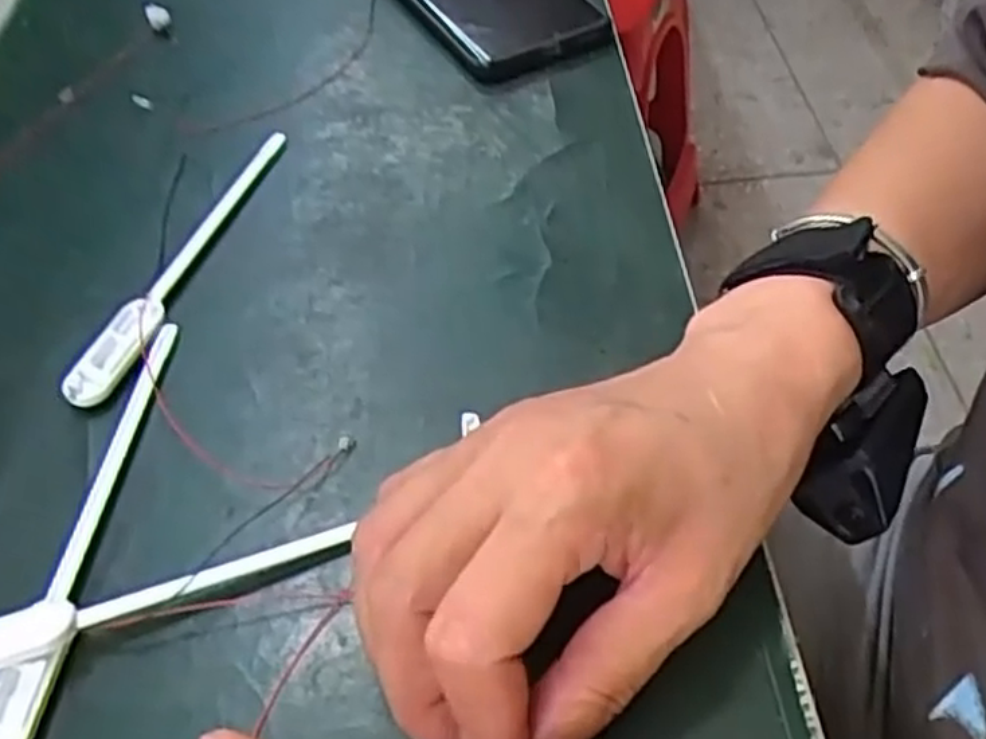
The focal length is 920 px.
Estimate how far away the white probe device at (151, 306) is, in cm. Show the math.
Opposite edges: (286, 141), (70, 405)
Actual size ≈ 12.7 cm
Apparent size = √((286 - 70)² + (405 - 141)²) = 341 px
Depth = focal length × actual size / apparent size = 920 × 12.7 / 341 = 34.3 cm
